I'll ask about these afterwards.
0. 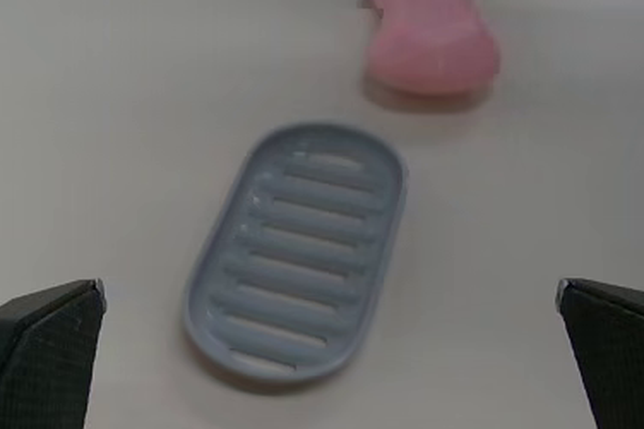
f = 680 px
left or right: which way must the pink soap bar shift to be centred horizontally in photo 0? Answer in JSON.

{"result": "left"}

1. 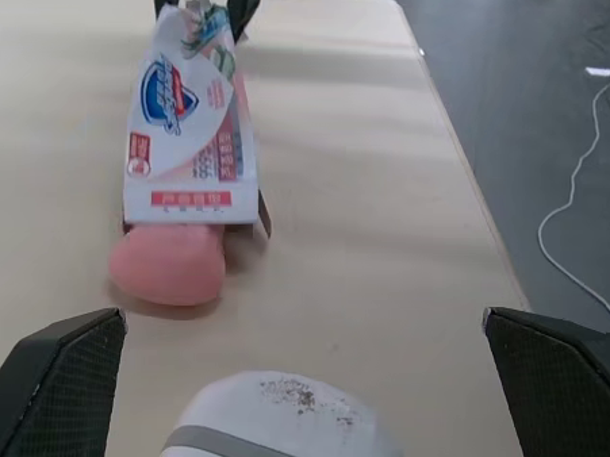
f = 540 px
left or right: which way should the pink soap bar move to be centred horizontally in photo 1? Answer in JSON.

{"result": "right"}

